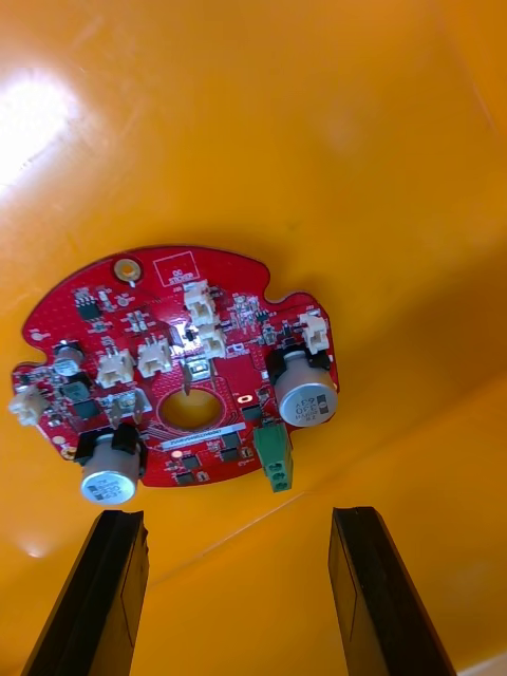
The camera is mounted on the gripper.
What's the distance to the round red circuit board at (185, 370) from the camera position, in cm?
11.6 cm.
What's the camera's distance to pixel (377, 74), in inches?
3.8 in.
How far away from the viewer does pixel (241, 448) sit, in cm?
13.9 cm.
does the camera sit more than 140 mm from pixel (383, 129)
No.
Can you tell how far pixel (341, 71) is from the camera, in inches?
3.8 in.
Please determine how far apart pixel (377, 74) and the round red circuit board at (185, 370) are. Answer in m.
0.088 m.
